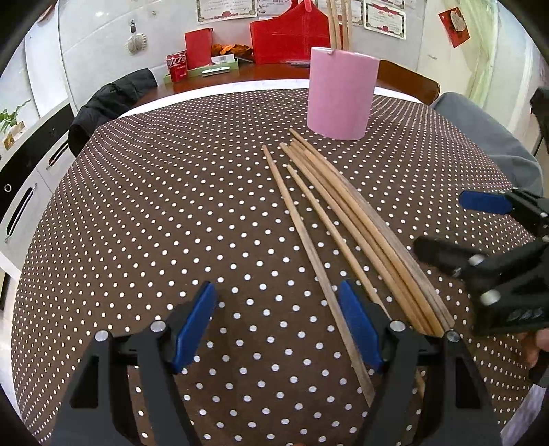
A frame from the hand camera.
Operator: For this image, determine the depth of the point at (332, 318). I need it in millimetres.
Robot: 112
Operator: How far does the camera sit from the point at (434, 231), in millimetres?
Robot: 147
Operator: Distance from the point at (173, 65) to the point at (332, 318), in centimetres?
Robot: 80.5
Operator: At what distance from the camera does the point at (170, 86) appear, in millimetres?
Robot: 510
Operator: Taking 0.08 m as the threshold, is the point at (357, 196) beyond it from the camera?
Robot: yes
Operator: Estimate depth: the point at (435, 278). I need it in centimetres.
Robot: 12.1
